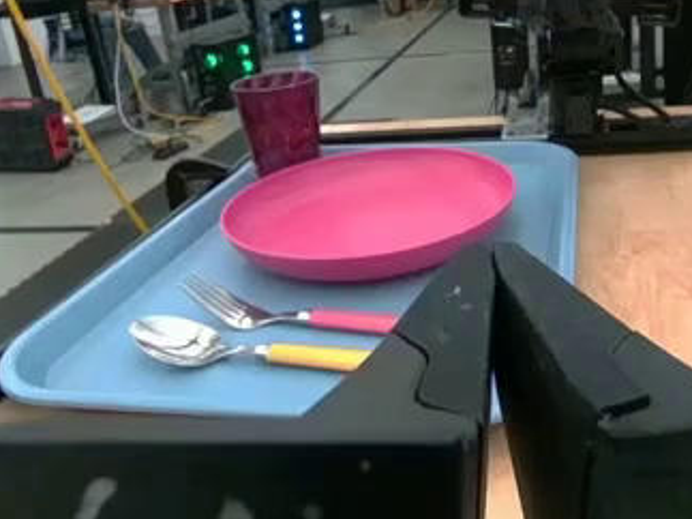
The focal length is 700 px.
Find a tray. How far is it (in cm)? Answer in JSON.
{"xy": [71, 363], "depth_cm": 45.6}
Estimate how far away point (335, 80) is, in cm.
475.1
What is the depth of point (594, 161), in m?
0.72
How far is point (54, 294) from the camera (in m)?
2.50
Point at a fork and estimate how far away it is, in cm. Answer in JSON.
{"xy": [238, 314], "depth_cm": 48.8}
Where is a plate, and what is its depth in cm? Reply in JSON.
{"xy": [363, 217], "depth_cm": 63.2}
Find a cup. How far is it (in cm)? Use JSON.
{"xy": [277, 95], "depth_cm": 68.5}
